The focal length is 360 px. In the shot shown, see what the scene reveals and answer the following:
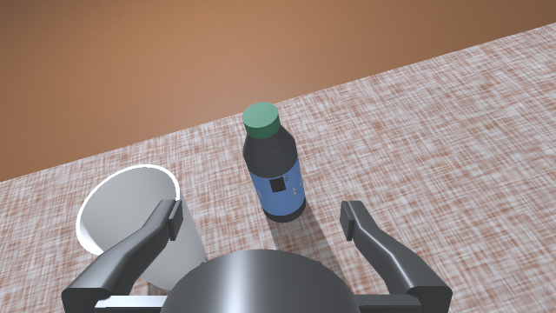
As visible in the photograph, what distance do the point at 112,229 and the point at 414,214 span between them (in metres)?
0.292

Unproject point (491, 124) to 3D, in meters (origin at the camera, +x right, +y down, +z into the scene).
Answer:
(0.250, -0.037, 0.420)

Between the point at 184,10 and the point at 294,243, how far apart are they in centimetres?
233.8

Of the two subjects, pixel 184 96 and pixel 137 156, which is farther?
pixel 184 96

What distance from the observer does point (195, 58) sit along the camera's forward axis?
1975 mm

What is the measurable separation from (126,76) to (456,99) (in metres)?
1.883

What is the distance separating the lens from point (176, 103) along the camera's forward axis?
1.747 metres

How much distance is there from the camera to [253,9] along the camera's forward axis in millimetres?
2226

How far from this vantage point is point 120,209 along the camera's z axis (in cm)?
33.2

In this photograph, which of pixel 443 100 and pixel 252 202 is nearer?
pixel 252 202

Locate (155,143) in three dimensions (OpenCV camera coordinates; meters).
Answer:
(-0.167, -0.018, 0.491)

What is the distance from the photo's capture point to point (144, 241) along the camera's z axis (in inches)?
5.84

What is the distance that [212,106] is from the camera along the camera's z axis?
1.691 meters

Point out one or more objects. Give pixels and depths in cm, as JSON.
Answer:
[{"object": "cup", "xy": [128, 214], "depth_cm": 34.0}, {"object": "bottle", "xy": [273, 163], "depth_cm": 30.7}]

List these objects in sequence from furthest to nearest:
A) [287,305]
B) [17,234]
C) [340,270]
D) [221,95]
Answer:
[221,95]
[17,234]
[340,270]
[287,305]

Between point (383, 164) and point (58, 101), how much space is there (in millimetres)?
2017

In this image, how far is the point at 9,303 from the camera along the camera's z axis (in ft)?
1.221

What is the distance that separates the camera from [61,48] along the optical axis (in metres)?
2.299
